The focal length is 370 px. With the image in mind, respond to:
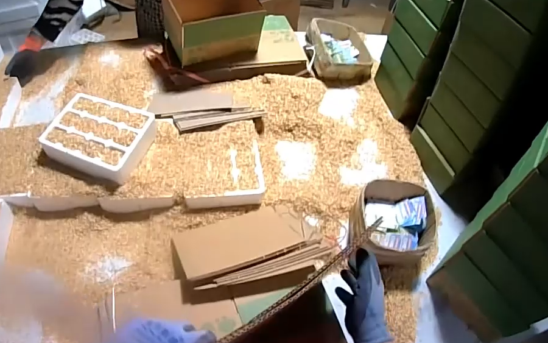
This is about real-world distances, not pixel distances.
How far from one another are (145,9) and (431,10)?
94.0cm

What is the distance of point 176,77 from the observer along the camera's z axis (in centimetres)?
106.1

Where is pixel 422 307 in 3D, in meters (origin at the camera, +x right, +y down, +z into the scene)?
(0.365, 0.317, 0.796)

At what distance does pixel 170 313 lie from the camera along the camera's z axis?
66.1 cm

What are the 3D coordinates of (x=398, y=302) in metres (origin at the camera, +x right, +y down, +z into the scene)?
(0.294, 0.293, 0.782)

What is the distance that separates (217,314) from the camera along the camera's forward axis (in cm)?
68.3

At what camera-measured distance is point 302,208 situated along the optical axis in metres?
0.896

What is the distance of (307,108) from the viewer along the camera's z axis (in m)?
1.067

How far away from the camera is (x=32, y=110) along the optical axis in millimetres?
993

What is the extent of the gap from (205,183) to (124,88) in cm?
47.7

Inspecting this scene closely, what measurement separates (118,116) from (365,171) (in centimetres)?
65.7

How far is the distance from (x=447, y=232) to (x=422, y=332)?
0.910 ft

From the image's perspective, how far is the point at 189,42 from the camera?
0.974m

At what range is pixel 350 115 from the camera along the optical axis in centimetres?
111.1

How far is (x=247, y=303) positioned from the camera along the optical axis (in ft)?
2.335

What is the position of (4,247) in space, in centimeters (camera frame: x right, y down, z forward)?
(-63.5, 19.7, 71.3)
